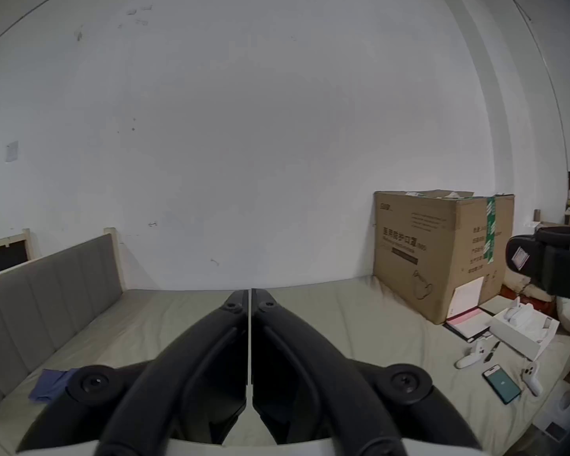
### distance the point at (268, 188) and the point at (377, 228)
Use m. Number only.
0.67

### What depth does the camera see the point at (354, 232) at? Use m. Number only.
1.27

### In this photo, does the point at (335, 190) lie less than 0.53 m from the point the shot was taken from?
No

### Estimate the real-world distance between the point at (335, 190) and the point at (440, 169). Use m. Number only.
0.84

